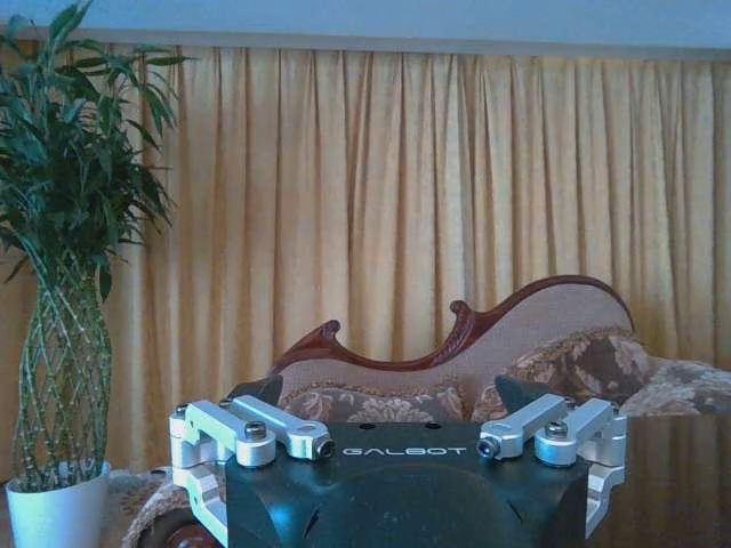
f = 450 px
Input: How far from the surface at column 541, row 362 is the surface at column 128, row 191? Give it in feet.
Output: About 5.8 ft.
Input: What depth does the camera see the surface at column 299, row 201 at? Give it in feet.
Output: About 8.1 ft.
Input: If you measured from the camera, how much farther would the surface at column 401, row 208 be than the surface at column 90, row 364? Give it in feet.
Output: About 2.7 ft.
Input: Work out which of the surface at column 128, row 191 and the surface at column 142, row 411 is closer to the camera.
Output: The surface at column 128, row 191.
